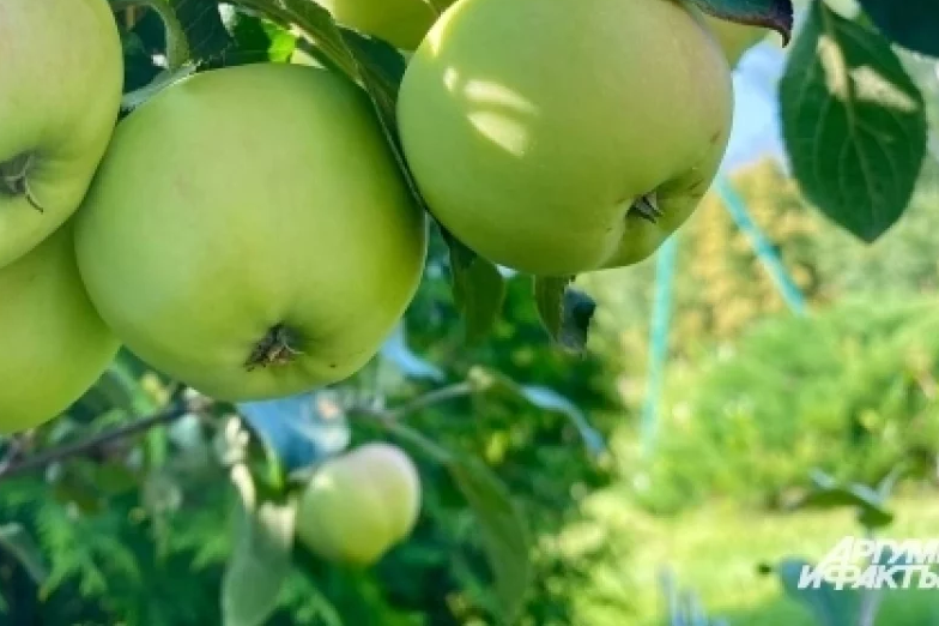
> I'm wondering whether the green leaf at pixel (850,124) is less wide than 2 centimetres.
No
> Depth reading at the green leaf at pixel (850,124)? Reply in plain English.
Roughly 53.3 centimetres.
